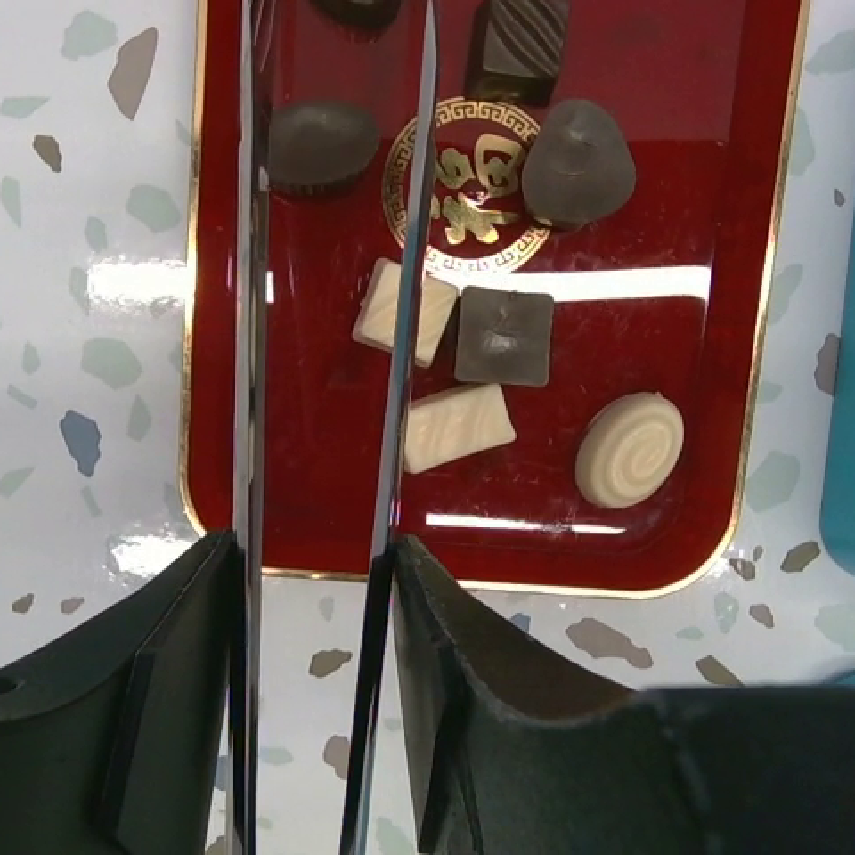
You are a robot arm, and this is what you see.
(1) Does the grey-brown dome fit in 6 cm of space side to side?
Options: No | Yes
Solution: Yes
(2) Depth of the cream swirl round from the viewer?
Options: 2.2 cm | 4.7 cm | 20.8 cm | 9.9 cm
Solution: 20.8 cm
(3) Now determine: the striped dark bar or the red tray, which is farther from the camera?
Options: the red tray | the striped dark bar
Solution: the red tray
